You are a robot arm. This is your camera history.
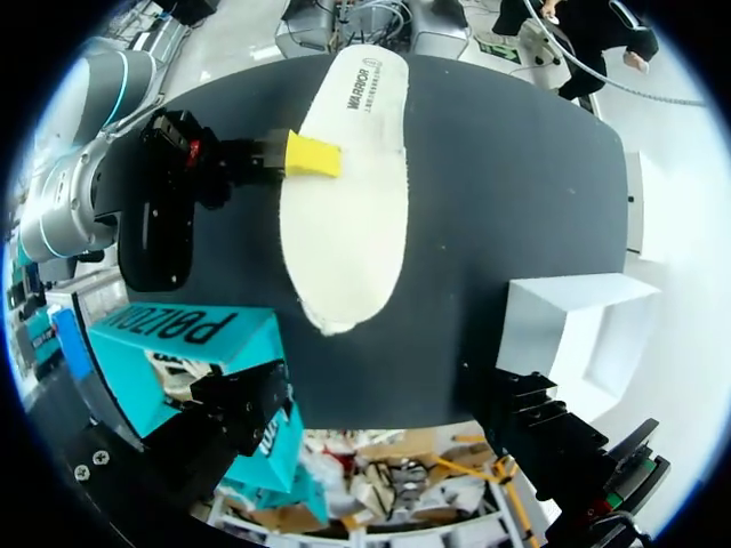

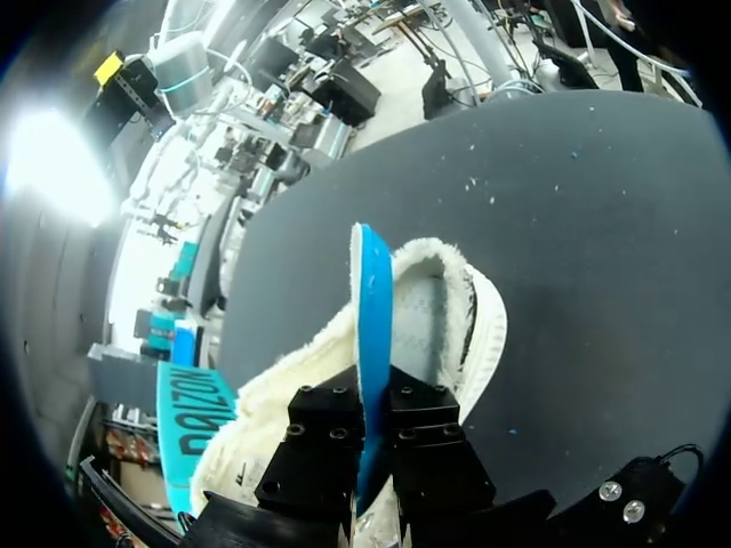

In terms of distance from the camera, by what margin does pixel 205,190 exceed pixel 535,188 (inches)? about 113.3 inches
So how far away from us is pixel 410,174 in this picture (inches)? about 8.2 inches
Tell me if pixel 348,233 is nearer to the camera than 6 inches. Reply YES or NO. NO
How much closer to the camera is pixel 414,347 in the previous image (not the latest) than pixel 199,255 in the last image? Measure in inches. 46.5 inches
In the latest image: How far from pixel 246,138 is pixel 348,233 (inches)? about 134.1 inches
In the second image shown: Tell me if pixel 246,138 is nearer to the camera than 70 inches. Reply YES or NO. NO
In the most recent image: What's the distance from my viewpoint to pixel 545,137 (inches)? about 4.9 inches
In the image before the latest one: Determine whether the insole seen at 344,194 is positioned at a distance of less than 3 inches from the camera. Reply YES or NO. NO
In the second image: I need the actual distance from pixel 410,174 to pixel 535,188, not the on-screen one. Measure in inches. about 4.6 inches
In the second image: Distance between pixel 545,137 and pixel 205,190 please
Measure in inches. about 167.4 inches
